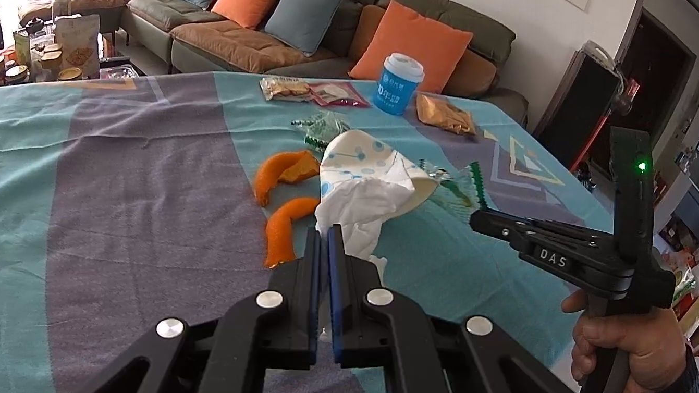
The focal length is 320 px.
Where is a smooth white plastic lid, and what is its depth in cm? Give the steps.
Pixel: (403, 66)
Opposite edges: (386, 57), (424, 76)
Apparent span = √((424 - 386)² + (76 - 57)²) = 42 px
True span ≈ 5.9 cm
Distance = focal length · true span / apparent span = 320 · 5.9 / 42 = 45.0 cm
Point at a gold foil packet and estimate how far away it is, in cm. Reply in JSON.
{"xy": [432, 111], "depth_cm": 47.5}
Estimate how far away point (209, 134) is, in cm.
29.7
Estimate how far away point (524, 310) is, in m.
0.215
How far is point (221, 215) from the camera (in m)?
0.226
